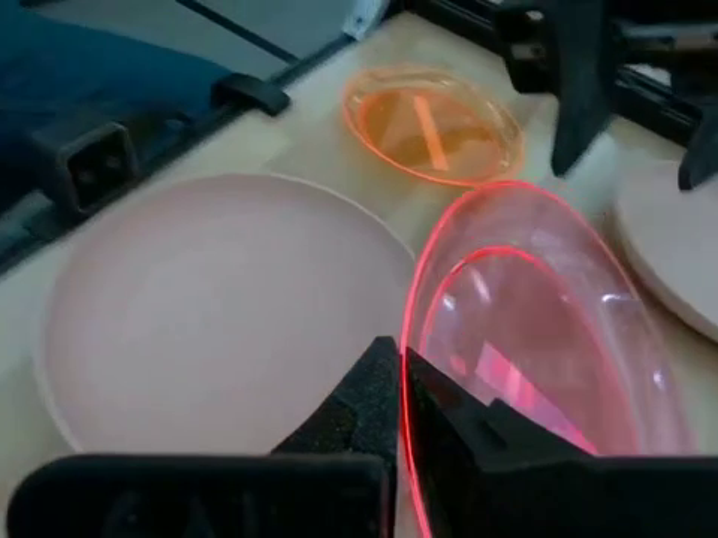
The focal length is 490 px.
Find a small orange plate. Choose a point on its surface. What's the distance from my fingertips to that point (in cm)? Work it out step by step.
Where the fingertips would meet: at (390, 355), depth ≈ 10.9 cm
Small orange plate: at (427, 121), depth ≈ 40.9 cm
Ahead = object depth - fingertip depth = 40.9 - 10.9 = 30.0 cm
Right of the fingertips ≈ 6.0 cm
Down from the fingertips ≈ -14.6 cm
Straight-line distance = √(ahead² + right² + down²) = √(30.0² + 6.0² + (-14.6)²) = 33.9 cm
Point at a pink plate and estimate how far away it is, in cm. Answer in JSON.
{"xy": [231, 286], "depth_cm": 27.0}
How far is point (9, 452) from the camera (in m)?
0.202
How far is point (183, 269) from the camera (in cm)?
26.9
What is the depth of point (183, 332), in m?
0.246
